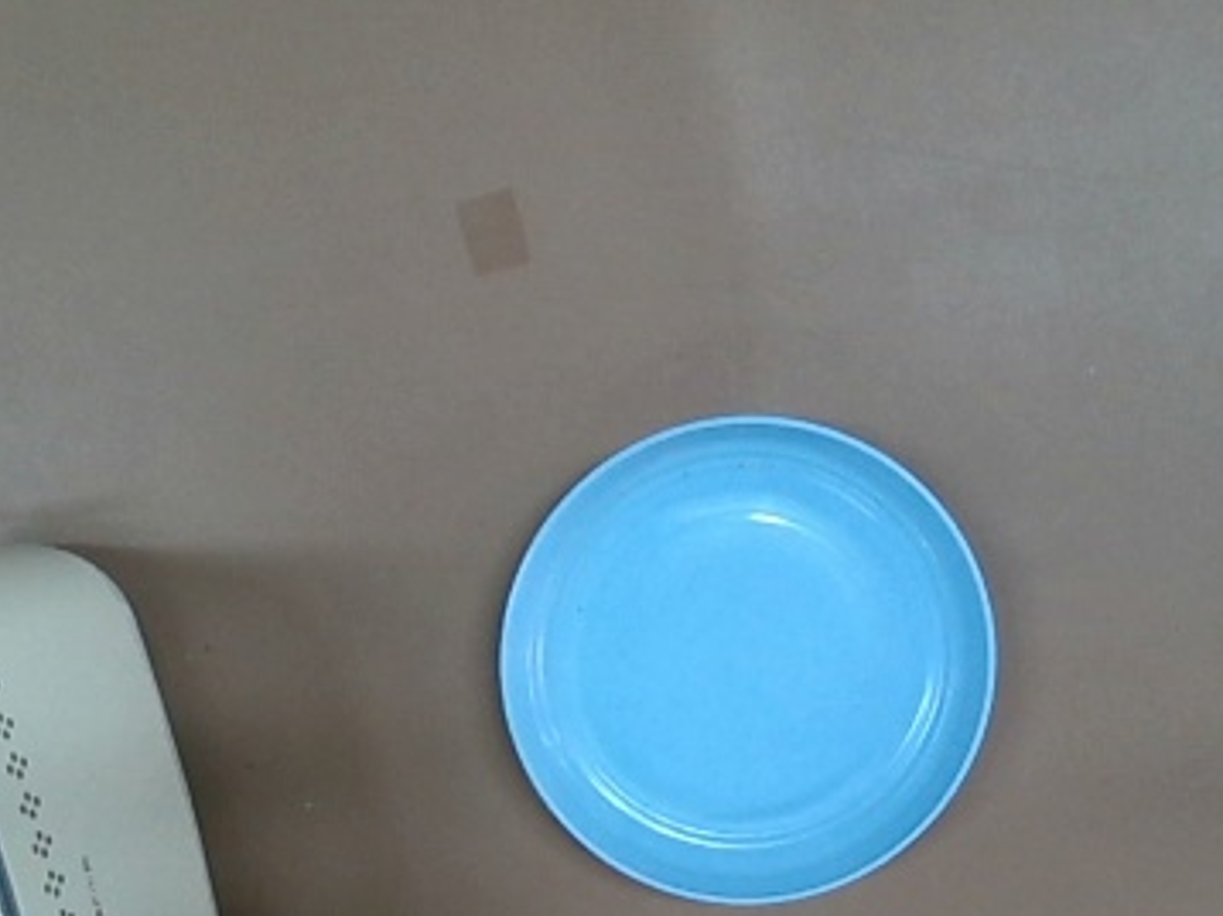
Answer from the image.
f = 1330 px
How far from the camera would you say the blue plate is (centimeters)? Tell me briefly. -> I'd estimate 54.8 centimeters.
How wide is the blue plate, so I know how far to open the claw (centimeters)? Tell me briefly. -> That'd be about 20.1 centimeters.
